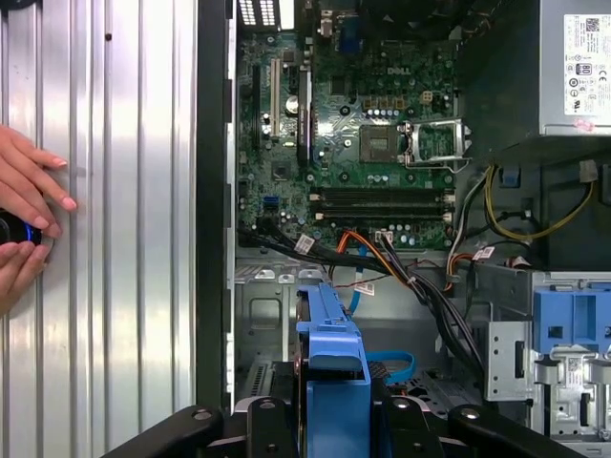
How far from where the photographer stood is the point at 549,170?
1.415 feet

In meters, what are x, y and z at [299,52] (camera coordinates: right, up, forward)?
(-0.005, 0.208, 0.428)

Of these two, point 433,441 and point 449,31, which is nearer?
point 433,441

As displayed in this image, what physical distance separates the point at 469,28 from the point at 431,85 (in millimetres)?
68

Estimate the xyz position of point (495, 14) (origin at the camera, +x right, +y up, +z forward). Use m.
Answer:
(0.182, 0.209, 0.355)

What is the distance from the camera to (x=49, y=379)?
1.457 ft

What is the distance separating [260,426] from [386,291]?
37.2 cm

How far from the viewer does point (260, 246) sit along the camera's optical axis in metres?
0.43

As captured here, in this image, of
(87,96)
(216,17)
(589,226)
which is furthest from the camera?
(87,96)

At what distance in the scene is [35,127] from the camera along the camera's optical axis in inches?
17.47

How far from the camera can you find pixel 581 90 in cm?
29.0

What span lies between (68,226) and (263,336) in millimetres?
265

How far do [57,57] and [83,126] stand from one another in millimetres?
87

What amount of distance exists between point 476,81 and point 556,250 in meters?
0.20

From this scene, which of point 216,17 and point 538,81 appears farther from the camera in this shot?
point 538,81

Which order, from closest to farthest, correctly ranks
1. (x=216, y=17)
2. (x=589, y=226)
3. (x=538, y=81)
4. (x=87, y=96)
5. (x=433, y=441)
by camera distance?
(x=433, y=441), (x=216, y=17), (x=538, y=81), (x=589, y=226), (x=87, y=96)

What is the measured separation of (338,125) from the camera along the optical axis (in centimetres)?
43.1

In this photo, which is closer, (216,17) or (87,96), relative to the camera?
(216,17)

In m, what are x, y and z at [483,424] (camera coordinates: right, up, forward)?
(0.051, -0.053, 0.105)

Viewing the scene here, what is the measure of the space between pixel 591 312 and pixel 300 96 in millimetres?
327

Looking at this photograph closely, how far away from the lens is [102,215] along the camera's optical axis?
445 millimetres

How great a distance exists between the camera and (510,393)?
28.7 centimetres

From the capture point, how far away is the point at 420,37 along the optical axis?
15.04 inches
